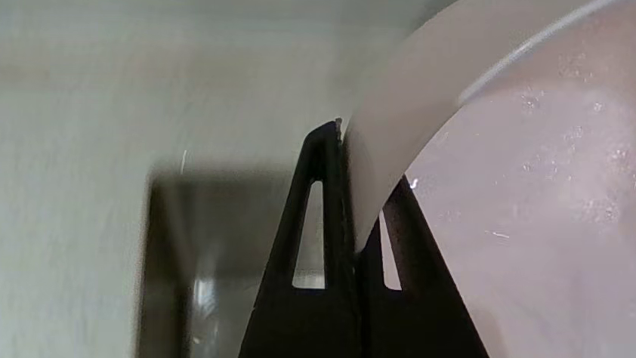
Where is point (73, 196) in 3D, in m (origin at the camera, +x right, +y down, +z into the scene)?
(-0.176, 0.013, 0.343)

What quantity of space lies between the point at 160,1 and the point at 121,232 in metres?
0.196

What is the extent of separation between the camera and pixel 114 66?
420mm

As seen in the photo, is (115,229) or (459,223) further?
(115,229)

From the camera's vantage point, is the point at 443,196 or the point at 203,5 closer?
the point at 443,196

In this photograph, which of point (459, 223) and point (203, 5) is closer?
point (459, 223)

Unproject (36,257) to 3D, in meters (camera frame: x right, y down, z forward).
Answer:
(-0.185, 0.052, 0.313)

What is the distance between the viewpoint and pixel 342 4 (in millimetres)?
427

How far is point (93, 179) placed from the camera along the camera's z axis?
0.355 m

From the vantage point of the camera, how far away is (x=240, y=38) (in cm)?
43.3

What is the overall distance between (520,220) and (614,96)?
0.158 feet

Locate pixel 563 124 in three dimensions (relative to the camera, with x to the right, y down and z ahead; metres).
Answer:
(0.077, -0.017, 0.157)

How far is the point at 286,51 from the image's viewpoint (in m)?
0.449

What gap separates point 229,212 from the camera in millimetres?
447

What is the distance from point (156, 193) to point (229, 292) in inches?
8.37

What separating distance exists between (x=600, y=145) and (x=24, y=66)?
16.76 inches

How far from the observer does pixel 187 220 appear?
1.413 feet

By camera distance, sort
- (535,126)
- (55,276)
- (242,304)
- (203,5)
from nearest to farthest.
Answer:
(535,126)
(55,276)
(203,5)
(242,304)

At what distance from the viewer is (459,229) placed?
169 millimetres

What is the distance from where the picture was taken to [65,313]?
297 mm

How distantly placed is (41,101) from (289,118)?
8.03 inches

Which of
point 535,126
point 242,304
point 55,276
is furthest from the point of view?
point 242,304

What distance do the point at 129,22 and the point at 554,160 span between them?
36.3 cm
